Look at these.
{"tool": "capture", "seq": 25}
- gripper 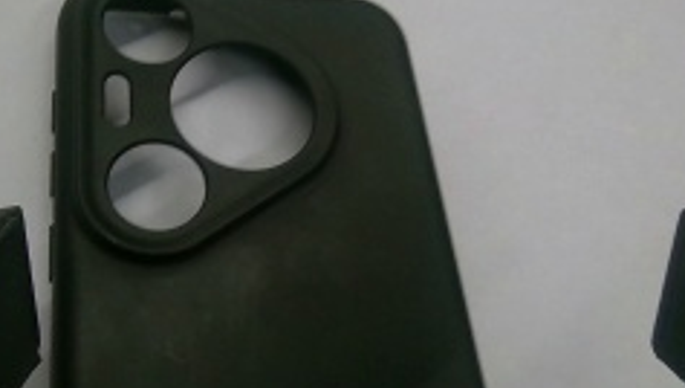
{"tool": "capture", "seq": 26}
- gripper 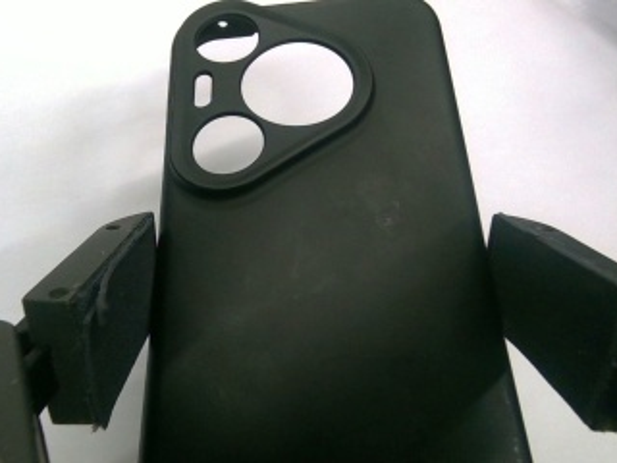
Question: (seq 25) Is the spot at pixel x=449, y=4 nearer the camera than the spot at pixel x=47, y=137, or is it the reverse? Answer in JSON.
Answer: {"value": "spot at pixel x=47, y=137"}

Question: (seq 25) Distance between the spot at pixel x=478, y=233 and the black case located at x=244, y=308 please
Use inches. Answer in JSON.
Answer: {"value_in": 2.4}

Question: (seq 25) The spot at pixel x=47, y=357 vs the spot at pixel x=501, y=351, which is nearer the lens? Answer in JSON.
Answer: {"value": "spot at pixel x=47, y=357"}

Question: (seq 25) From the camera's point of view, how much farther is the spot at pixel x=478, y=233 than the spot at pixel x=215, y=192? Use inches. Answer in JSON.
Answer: {"value_in": 1.2}

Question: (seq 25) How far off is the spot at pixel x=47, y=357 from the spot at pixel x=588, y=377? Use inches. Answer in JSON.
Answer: {"value_in": 4.3}

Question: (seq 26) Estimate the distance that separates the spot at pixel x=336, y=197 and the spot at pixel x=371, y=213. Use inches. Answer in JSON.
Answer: {"value_in": 0.3}

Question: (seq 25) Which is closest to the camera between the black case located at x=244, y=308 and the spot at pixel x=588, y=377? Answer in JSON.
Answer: {"value": "black case located at x=244, y=308"}

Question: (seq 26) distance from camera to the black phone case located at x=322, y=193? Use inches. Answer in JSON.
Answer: {"value_in": 3.6}

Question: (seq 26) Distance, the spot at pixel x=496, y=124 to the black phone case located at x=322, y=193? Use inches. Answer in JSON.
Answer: {"value_in": 6.8}

